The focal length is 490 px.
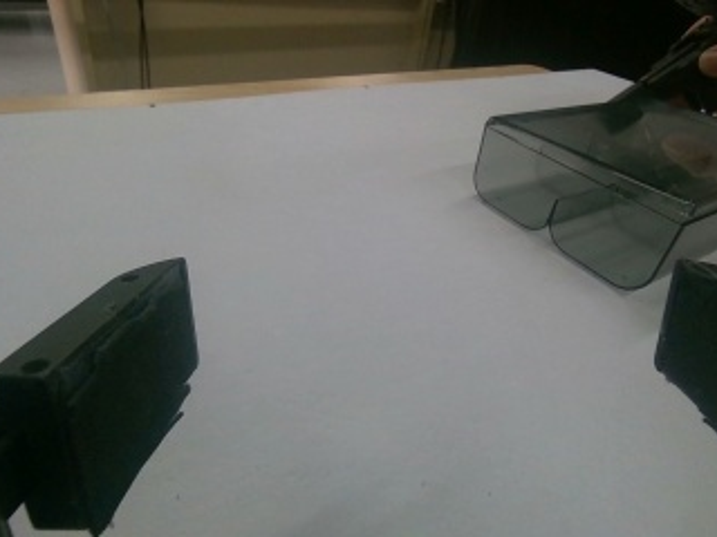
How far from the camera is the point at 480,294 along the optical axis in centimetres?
22.5

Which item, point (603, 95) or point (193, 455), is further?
point (603, 95)

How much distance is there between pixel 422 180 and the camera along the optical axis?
12.58 inches

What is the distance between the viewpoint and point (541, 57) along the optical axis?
1348mm

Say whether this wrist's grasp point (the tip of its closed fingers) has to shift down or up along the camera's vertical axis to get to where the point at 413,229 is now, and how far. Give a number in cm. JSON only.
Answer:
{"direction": "up", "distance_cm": 2.4}

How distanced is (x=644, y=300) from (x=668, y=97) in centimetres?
22.3

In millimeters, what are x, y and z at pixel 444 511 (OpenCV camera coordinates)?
(25, 70, 139)

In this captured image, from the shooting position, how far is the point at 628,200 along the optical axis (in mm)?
228

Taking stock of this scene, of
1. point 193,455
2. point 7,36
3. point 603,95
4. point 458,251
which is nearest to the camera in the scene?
point 193,455

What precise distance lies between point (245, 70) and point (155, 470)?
160.7 centimetres

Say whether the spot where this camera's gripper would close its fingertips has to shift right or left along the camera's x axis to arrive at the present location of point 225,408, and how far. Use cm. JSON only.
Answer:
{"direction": "left", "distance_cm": 5.7}

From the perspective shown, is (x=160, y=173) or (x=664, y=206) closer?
(x=664, y=206)

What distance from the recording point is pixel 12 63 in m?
2.283

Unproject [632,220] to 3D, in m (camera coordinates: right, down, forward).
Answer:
(0.131, -0.023, 0.228)

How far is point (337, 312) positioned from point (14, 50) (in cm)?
303.8

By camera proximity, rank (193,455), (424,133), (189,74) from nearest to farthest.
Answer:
(193,455) → (424,133) → (189,74)

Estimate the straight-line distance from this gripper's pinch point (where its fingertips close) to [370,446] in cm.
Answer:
7.0

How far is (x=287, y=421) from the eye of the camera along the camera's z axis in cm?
15.8

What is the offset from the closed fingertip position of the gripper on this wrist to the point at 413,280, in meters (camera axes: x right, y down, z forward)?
(0.012, 0.004, 0.117)

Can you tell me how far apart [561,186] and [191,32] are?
58.15 inches

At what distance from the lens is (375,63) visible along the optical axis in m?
1.747

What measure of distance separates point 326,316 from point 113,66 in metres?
1.486

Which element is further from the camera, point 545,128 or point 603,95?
point 603,95

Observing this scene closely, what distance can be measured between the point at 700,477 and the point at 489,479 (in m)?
0.073

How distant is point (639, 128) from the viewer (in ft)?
0.965

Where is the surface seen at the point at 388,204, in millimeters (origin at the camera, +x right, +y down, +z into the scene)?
(18, -38, 287)

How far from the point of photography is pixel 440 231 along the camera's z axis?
26.8cm
